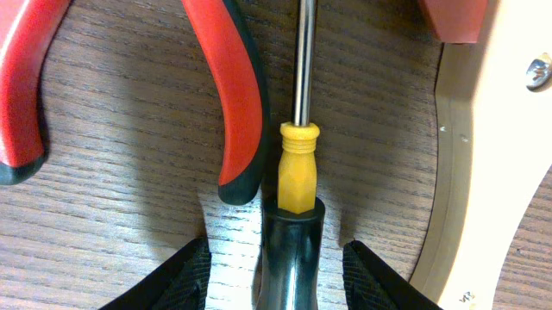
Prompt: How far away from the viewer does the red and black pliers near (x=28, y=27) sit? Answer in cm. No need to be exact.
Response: 6

